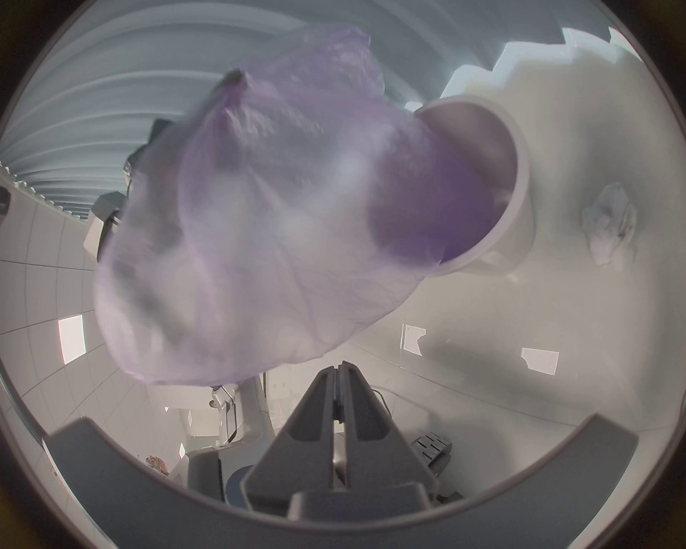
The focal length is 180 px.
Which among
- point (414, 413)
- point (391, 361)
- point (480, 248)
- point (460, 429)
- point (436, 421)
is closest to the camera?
point (480, 248)

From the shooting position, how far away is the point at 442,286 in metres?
0.41

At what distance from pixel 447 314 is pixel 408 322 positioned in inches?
4.69

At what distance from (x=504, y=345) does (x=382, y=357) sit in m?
0.35

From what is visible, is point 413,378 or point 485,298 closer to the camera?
point 485,298

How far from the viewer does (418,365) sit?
0.43 metres

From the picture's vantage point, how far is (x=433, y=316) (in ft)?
1.38

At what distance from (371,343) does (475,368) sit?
0.34 metres

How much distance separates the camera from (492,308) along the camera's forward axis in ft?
0.98

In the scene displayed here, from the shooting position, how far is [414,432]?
388 mm

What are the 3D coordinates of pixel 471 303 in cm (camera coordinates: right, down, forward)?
(27.5, 5.7, 34.2)

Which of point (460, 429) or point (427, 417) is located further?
point (427, 417)

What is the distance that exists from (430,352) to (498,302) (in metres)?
0.20

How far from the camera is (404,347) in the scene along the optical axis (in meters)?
0.48

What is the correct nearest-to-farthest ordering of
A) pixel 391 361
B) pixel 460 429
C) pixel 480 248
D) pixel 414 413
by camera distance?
1. pixel 480 248
2. pixel 460 429
3. pixel 414 413
4. pixel 391 361

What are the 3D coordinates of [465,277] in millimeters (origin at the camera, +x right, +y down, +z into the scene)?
(272, 3, 359)

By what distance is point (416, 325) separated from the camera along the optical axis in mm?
457

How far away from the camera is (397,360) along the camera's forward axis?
0.49 m

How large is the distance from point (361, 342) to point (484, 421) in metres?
0.45

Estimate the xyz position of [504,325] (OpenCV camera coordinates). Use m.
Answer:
(0.312, 0.094, 0.275)

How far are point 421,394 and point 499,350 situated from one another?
228 millimetres

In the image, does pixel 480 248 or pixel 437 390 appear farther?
pixel 437 390

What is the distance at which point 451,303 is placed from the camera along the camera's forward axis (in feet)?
1.25
